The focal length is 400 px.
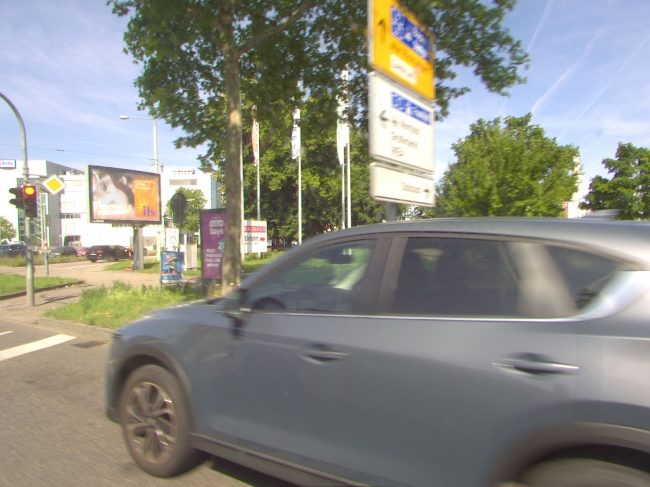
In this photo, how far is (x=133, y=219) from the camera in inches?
883

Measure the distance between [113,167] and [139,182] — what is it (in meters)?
1.54

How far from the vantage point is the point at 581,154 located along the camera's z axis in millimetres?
18104

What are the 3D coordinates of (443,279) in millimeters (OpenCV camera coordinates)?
(817, 239, 2710)

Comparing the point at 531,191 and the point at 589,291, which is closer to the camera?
the point at 589,291

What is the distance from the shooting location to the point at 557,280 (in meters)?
1.62

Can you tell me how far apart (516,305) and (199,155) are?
24.2ft

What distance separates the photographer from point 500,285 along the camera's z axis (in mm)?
1649

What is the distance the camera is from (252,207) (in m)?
51.3

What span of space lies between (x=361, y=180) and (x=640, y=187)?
76.2 ft

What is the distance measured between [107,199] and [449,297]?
2253 centimetres

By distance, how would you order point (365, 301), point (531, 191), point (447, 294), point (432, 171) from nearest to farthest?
1. point (447, 294)
2. point (365, 301)
3. point (432, 171)
4. point (531, 191)

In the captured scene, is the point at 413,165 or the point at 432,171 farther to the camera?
the point at 432,171

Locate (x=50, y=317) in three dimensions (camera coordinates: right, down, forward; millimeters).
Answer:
(-5694, 1497, 8608)

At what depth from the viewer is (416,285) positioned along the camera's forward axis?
2.11 meters

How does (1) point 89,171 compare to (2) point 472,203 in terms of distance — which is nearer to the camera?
(2) point 472,203

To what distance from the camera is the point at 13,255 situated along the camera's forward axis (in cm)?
3520

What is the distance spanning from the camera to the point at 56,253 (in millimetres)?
43182

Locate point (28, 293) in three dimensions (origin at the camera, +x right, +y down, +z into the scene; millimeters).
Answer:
(-9548, 1571, 13386)

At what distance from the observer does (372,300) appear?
11.9 ft

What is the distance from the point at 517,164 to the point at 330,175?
131 ft

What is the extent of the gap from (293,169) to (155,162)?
639 inches

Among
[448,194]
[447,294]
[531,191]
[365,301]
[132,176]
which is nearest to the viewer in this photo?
[447,294]
